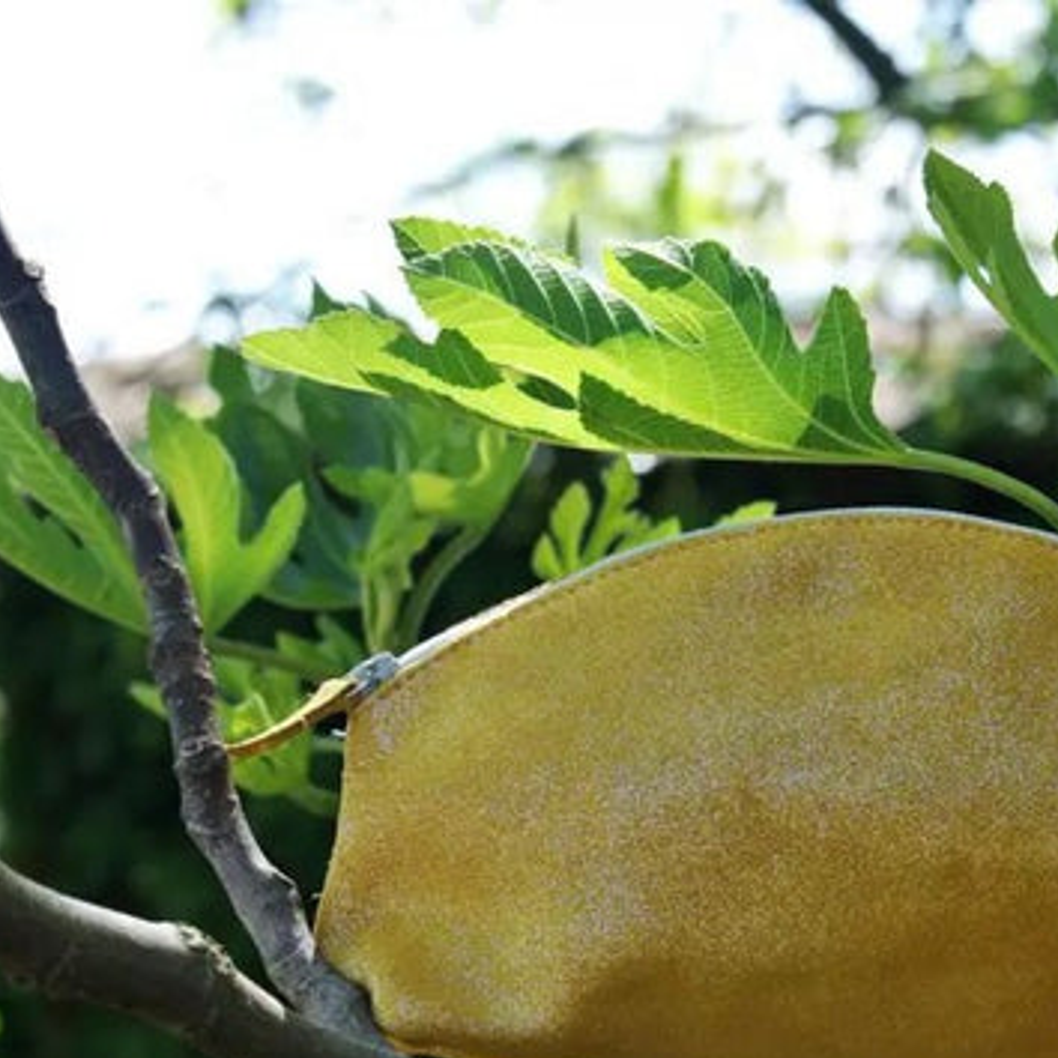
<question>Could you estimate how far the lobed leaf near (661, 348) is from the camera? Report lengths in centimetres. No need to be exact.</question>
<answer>72 centimeters.</answer>
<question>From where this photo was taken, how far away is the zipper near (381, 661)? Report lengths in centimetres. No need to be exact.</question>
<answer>73 centimeters.</answer>
